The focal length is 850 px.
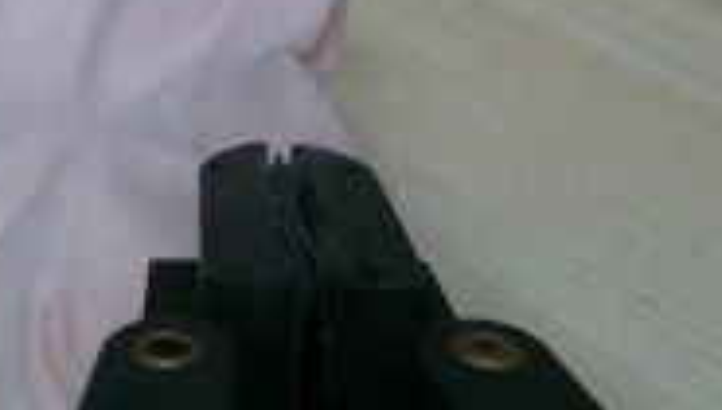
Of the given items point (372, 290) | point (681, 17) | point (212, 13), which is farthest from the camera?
point (681, 17)

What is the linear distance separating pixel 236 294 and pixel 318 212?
0.018 metres

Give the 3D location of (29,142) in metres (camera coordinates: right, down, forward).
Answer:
(-0.063, -0.012, 0.152)

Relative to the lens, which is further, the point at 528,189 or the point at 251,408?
the point at 528,189

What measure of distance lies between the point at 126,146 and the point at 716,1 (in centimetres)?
12.0

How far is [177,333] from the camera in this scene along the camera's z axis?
0.230ft

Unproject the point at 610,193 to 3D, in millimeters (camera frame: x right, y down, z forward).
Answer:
(43, -2, 163)

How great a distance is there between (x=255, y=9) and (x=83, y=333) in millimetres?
69

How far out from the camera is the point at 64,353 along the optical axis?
4.70 inches

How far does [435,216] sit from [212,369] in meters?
0.096

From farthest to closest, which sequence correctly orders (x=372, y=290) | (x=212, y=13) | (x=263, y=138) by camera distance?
(x=212, y=13) > (x=263, y=138) > (x=372, y=290)

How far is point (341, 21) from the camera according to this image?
0.164 metres

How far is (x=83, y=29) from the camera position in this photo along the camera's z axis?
0.163 metres

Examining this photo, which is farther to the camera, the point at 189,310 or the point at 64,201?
the point at 64,201

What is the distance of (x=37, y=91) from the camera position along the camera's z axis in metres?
0.158

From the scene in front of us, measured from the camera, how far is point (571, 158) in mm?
165

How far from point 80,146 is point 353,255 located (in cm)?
8.8

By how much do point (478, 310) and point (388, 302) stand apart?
7.9cm

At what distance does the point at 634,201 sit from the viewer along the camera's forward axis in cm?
16.2

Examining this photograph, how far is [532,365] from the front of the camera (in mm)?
72

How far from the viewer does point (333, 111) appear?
134mm

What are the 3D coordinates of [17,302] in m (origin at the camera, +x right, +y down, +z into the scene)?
(-0.054, 0.015, 0.127)

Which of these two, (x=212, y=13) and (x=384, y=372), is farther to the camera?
(x=212, y=13)
